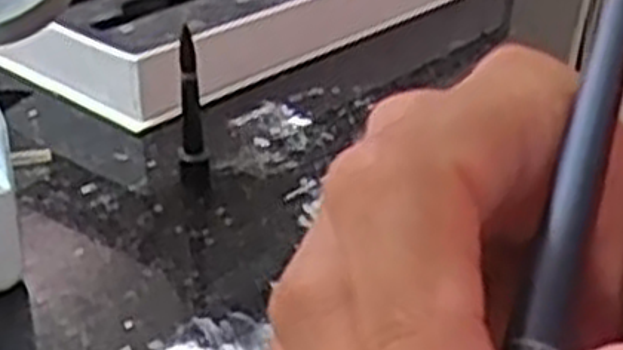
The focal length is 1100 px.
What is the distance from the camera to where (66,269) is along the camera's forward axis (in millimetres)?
284

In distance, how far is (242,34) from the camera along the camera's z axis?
372 millimetres

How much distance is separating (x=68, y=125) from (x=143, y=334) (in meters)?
0.12

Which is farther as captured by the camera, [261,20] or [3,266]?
[261,20]

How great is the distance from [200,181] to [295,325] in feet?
0.55

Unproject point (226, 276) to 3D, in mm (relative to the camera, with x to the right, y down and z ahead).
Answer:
(-22, 26, 280)

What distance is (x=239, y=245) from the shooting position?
29.6 centimetres

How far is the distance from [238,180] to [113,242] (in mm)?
48

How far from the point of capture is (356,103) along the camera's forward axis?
14.67 inches

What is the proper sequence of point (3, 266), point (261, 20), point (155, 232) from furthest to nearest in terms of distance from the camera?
point (261, 20) > point (155, 232) > point (3, 266)

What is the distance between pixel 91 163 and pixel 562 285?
8.16 inches

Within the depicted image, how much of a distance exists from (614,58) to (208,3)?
0.24 m

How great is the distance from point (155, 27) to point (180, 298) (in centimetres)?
12.9

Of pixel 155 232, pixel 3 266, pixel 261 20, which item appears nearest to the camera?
pixel 3 266

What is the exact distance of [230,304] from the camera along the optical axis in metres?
0.27

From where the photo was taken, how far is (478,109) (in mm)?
161

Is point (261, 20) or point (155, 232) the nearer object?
point (155, 232)

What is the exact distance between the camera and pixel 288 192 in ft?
1.04

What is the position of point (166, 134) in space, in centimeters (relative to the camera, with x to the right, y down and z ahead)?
(-4.6, -1.3, 35.0)

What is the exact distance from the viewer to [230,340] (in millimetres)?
258

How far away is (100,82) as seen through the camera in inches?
13.90

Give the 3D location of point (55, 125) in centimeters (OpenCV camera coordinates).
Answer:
(-8.4, -1.6, 36.1)
